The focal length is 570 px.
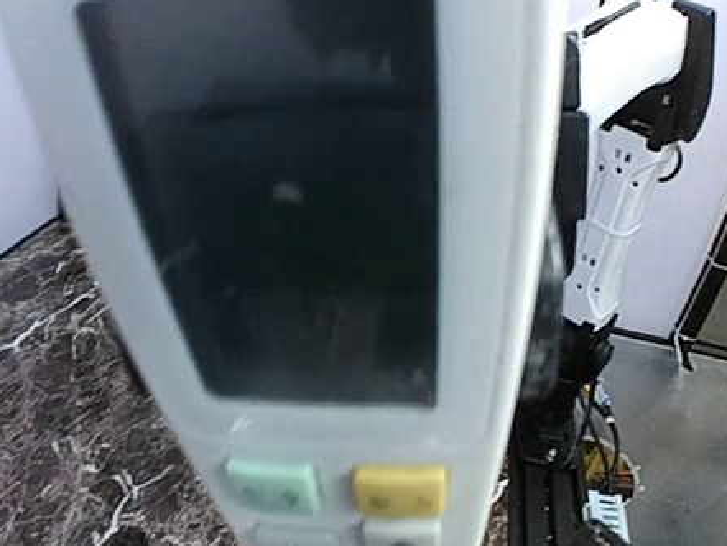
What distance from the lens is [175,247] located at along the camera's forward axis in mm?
40

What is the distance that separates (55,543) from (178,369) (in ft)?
1.49

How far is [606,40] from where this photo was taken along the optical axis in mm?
307

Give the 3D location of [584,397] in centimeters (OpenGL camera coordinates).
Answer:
(25.3, -14.2, -60.3)

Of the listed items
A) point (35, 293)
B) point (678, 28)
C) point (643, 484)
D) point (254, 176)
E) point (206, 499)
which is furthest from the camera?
point (35, 293)

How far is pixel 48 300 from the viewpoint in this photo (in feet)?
2.10

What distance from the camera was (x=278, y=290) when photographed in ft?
0.14

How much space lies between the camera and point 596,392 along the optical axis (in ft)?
2.12

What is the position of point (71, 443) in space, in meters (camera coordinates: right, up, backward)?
(-0.273, -0.161, -0.466)

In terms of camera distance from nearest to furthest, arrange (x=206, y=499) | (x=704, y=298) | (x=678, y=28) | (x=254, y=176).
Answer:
(x=254, y=176), (x=678, y=28), (x=206, y=499), (x=704, y=298)

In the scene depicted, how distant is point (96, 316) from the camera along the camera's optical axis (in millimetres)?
633

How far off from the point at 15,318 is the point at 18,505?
28.1 cm

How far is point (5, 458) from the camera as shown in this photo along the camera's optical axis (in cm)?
42.9

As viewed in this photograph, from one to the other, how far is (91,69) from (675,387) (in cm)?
82.2

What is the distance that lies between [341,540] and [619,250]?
0.48 metres

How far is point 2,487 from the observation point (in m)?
0.40

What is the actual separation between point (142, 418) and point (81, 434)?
64mm

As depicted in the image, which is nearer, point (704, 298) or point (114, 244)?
point (114, 244)

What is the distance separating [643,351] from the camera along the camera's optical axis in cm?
76.1

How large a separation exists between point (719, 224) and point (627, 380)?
0.26 m

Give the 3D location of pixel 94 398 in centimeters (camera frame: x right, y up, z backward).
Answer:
(-27.3, -12.9, -52.1)

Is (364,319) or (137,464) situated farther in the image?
(137,464)
